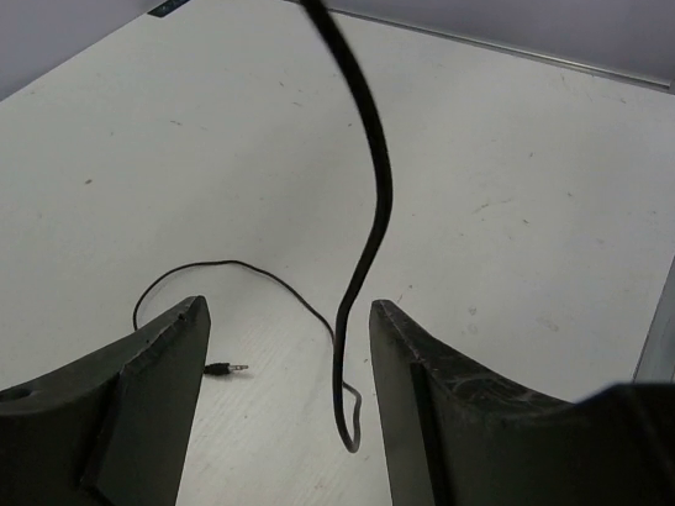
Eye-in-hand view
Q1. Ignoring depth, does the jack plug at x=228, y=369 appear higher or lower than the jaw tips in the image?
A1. lower

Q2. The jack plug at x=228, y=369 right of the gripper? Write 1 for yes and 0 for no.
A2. 0

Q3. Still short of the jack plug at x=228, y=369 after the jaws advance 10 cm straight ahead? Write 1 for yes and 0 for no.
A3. 0

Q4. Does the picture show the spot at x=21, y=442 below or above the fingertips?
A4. below

